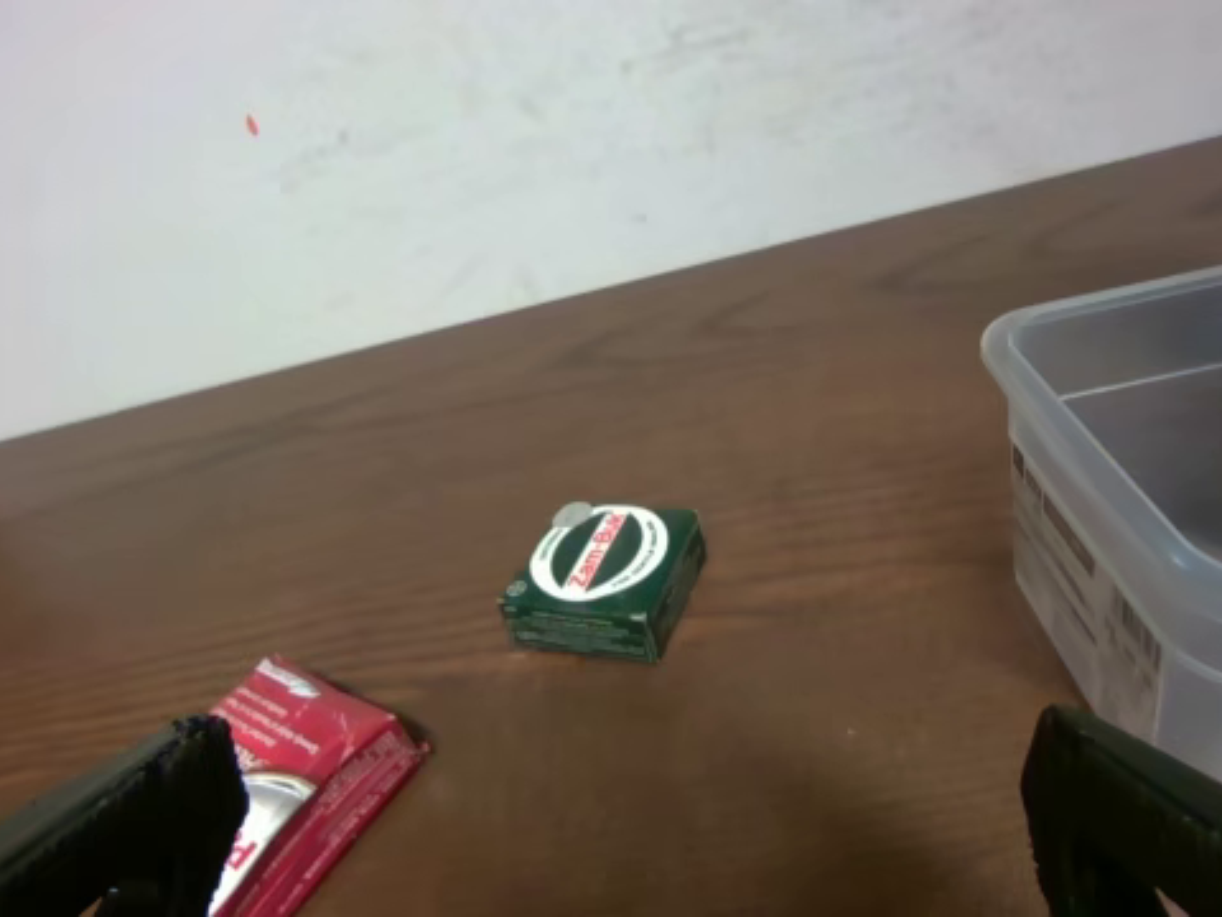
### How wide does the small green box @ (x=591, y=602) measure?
About 0.066 meters across.

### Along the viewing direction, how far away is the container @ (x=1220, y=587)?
It's about 0.171 meters away.

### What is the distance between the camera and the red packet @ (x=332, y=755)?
That's 0.268 meters.

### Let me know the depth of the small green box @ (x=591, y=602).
About 0.308 meters from the camera.

